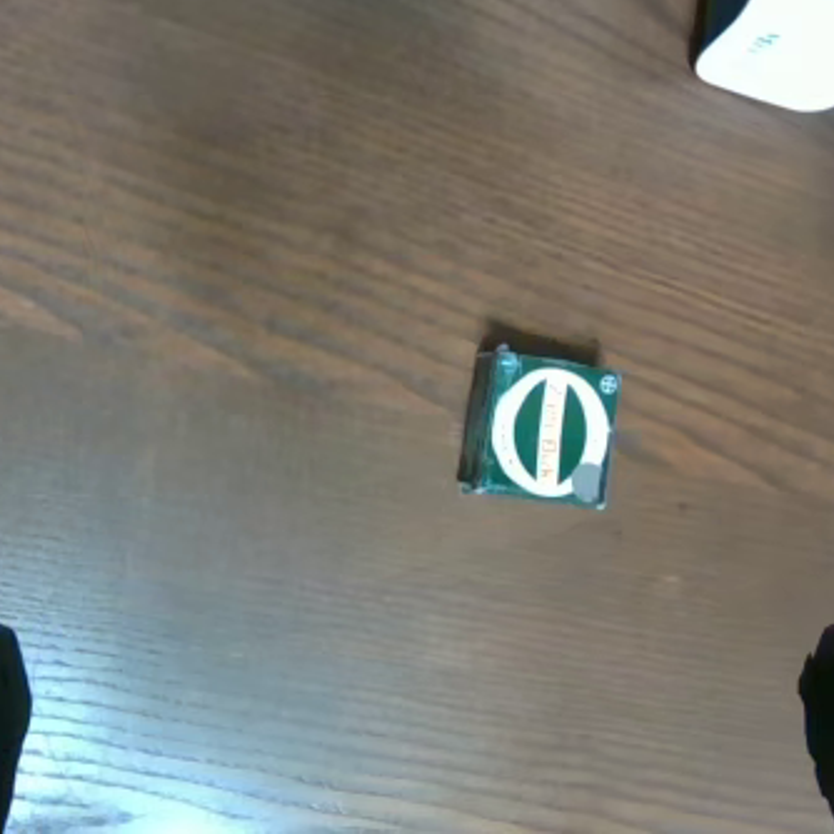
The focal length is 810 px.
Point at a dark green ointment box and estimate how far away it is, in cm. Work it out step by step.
Pixel: (543, 400)
Opposite edges: (468, 418), (611, 435)
Span in the image = √((611 - 468)² + (435 - 418)²) = 144 px
Physical span ≈ 6.6 cm
Distance from the camera = focal length · physical span / span in the image = 810 · 6.6 / 144 = 37.1 cm
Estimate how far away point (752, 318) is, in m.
0.421
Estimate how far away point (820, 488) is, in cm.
42.7
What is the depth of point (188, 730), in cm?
33.4
